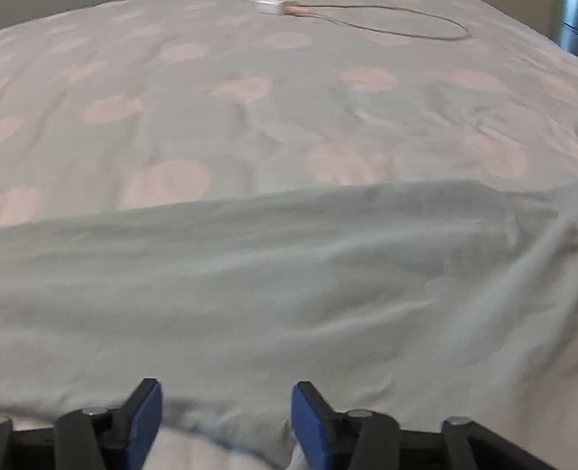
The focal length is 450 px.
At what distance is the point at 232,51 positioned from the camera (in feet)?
1.947

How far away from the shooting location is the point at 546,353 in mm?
238

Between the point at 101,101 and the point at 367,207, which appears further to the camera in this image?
the point at 101,101

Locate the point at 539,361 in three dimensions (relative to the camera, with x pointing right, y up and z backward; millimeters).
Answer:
(151, -69, -234)

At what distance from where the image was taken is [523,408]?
0.212 meters

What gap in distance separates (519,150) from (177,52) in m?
0.463

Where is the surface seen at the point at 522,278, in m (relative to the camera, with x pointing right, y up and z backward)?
(0.161, -0.025, -0.283)

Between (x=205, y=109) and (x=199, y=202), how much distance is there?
0.159 m

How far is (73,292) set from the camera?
27.1cm

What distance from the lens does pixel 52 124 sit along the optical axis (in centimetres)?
45.5

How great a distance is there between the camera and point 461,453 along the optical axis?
75 mm

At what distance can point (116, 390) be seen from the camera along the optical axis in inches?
8.65

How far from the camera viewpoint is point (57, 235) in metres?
0.313

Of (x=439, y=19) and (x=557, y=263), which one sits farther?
(x=439, y=19)

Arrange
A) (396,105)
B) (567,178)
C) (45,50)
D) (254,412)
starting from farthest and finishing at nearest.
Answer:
(45,50) → (396,105) → (567,178) → (254,412)

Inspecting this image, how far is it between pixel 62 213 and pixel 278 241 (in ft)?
0.582

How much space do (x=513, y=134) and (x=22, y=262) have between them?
18.34 inches

